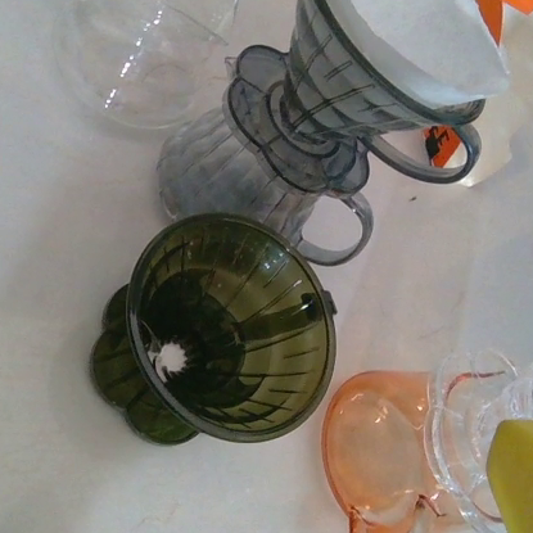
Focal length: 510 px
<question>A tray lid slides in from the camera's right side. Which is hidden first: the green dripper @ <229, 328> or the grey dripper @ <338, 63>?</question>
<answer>the grey dripper</answer>
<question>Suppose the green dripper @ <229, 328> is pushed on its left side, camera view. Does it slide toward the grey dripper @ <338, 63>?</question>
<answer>yes</answer>
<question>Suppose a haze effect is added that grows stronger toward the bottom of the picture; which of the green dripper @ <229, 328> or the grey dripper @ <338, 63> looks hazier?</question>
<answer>the green dripper</answer>
